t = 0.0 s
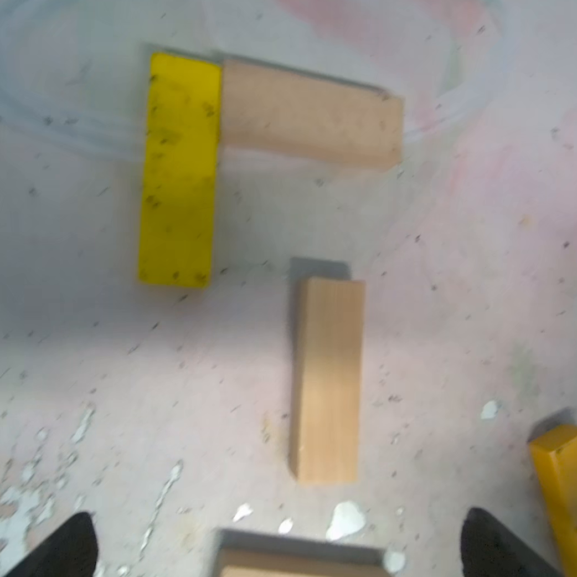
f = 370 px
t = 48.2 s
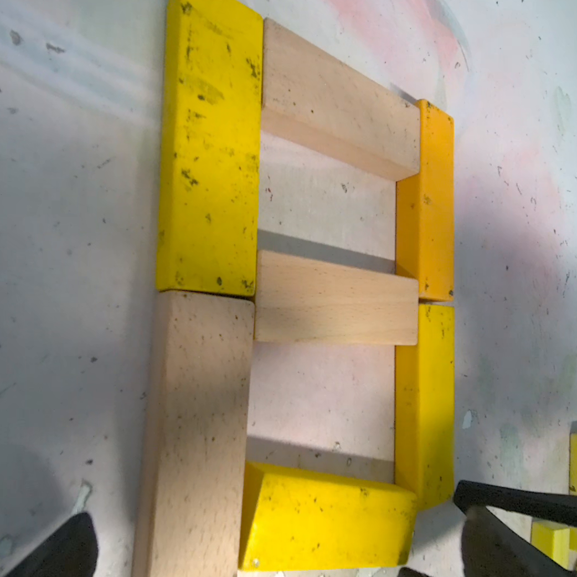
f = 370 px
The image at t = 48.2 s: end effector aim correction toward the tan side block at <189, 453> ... Left: 26 millimeters and up: 2 millimeters.
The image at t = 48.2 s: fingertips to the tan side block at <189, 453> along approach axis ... 17 millimeters.
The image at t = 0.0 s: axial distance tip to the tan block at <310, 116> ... 128 millimeters.
